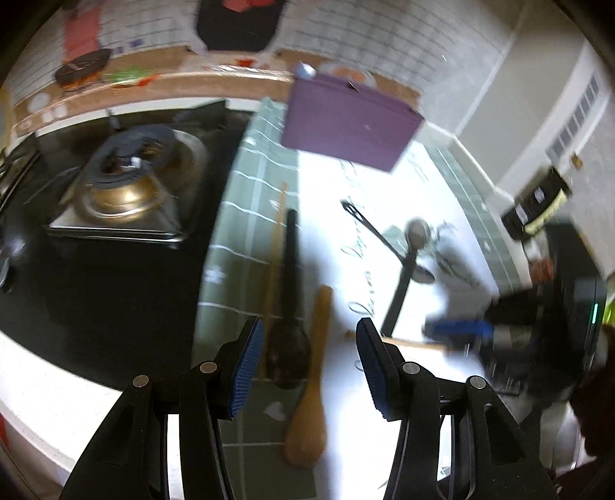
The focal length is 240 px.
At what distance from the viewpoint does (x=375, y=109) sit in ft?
0.81

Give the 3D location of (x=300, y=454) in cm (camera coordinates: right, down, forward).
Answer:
(-0.6, 13.4, 12.2)

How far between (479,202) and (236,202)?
0.45 m

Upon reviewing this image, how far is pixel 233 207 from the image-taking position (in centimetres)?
20.4

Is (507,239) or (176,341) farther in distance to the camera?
(507,239)

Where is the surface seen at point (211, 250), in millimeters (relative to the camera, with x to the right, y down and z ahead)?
(-76, -8, 175)

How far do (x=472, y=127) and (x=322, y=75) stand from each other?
1.311ft

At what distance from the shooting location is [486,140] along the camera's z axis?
36.7cm

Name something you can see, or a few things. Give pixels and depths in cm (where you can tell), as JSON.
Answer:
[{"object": "gas stove burner", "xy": [127, 192], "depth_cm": 17.6}, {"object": "dark box", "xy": [538, 208]}, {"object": "black spoon", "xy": [289, 346], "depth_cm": 16.8}, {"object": "purple board", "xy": [346, 119], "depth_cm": 26.5}, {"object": "thin wooden stick", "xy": [274, 246], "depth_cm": 21.0}, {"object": "black slotted utensil", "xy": [361, 215], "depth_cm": 26.7}]

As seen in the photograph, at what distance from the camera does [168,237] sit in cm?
18.0

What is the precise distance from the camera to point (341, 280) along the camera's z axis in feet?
0.70

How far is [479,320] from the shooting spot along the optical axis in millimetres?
165

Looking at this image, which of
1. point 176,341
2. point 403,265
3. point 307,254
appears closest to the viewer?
point 176,341

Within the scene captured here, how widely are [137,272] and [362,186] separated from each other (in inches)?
10.94

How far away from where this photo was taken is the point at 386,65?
13.06 inches

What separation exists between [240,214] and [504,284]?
0.39 meters

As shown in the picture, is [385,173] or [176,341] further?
[385,173]

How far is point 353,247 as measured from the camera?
9.36 inches
